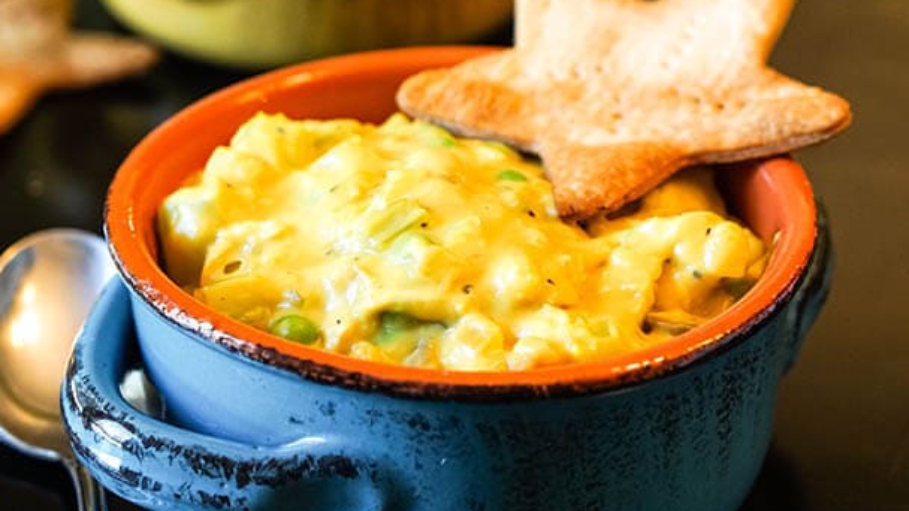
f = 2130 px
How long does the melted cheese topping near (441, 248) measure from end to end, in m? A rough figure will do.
0.10

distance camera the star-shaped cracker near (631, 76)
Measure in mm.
401

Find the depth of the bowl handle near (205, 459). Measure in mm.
332

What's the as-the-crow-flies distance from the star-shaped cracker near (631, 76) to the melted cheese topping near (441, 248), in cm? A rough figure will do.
7

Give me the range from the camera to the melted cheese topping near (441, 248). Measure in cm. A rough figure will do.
35

